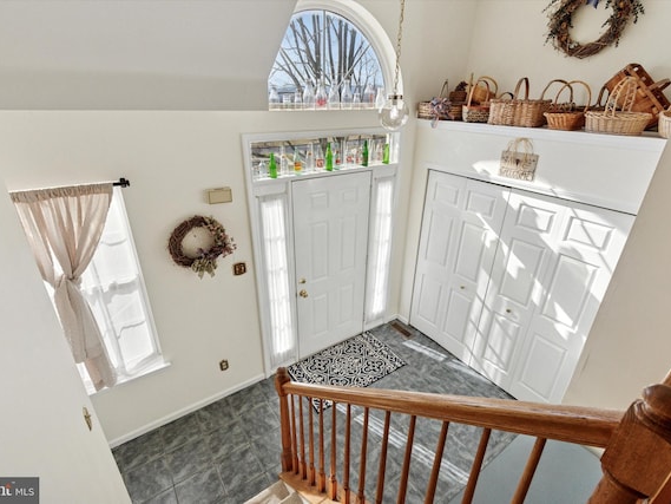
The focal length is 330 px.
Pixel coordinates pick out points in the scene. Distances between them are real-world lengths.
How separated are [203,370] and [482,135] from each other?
325 cm

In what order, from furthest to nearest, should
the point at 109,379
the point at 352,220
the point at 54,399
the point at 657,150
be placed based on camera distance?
the point at 352,220
the point at 109,379
the point at 657,150
the point at 54,399

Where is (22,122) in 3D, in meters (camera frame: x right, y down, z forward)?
(-1.71, -0.71, 1.80)

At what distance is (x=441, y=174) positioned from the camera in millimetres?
3350

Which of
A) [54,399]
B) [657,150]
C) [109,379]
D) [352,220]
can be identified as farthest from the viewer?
[352,220]

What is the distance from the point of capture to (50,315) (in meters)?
1.25

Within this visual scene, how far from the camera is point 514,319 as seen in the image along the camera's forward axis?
9.86 feet

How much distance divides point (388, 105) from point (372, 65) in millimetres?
1307

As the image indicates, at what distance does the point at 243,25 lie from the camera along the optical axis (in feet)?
3.42

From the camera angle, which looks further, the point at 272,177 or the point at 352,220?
the point at 352,220

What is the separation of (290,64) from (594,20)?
2317mm

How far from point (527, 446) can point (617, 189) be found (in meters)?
1.79

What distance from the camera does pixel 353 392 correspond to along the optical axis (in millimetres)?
1283

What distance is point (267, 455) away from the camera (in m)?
2.68

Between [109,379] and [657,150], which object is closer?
[657,150]

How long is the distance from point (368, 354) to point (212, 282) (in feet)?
6.32

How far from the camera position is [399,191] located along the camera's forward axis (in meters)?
3.56

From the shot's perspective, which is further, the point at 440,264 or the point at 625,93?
the point at 440,264

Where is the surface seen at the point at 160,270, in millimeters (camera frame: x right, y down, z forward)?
(-1329, 143, 2495)

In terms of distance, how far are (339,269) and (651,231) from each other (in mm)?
2487

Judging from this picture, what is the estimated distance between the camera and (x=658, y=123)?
2.03 m

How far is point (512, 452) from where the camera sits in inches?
84.8

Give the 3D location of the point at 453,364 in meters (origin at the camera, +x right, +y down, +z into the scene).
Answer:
(1.28, 1.22, 3.58)
